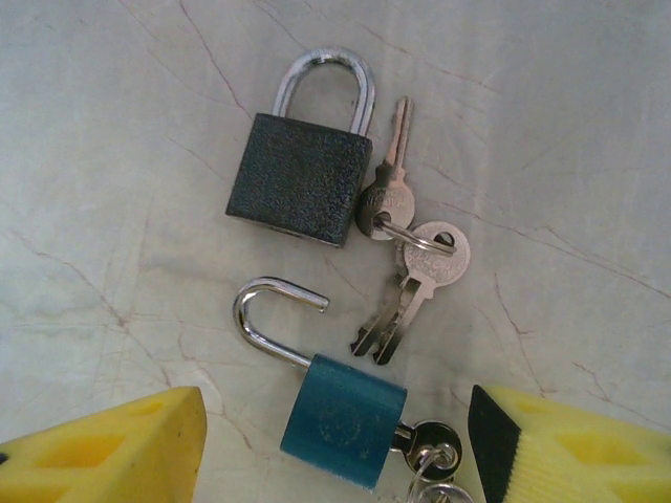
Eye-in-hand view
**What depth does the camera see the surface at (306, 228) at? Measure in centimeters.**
10.0cm or so.

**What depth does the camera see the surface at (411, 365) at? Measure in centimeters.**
10.5cm or so.

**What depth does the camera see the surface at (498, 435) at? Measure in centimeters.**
8.0cm or so.

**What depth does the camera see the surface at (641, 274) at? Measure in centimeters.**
9.8cm or so.

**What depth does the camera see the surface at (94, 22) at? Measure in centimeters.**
13.0cm or so.

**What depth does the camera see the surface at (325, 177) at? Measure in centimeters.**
10.1cm or so.

